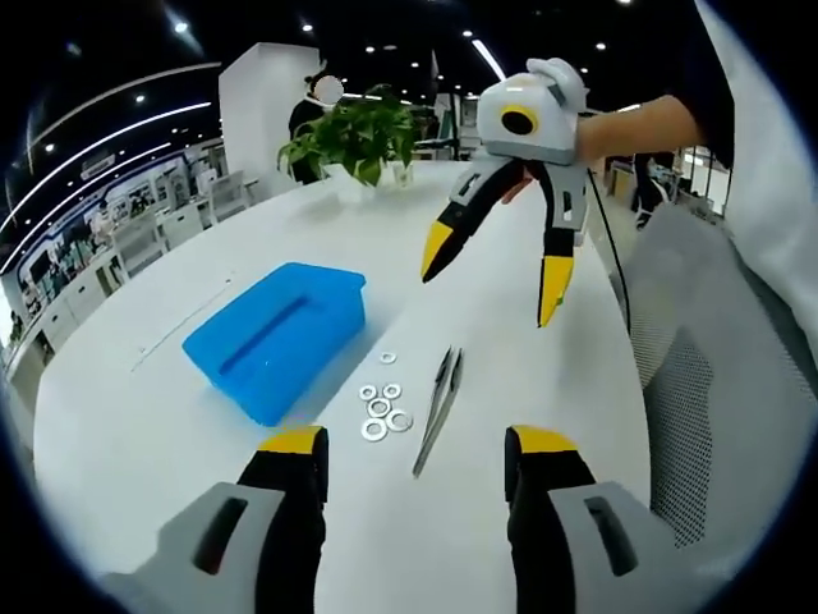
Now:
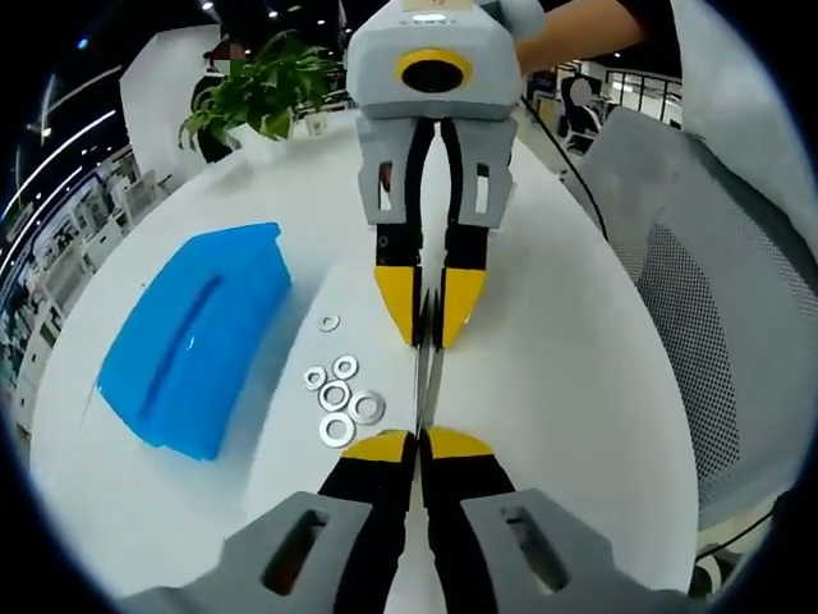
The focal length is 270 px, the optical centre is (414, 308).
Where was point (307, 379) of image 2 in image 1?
[362, 392]
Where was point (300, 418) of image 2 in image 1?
[350, 416]
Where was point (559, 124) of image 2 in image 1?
[633, 196]
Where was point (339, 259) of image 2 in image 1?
[405, 311]
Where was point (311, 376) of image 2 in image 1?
[365, 391]
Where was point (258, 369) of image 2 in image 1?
[326, 376]
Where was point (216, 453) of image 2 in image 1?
[276, 422]
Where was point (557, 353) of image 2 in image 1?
[549, 415]
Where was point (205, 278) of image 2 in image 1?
[292, 296]
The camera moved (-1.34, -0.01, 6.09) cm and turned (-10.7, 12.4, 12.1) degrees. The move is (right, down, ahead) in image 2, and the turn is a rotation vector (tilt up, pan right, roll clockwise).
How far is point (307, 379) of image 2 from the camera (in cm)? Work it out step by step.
Match in image 1: (362, 392)
Lens distortion: too large to triangulate
Depth by eye ~ 14.6 cm
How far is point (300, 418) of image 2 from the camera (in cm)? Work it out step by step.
Match in image 1: (350, 416)
Lens distortion: too large to triangulate
Depth by eye ~ 13.0 cm
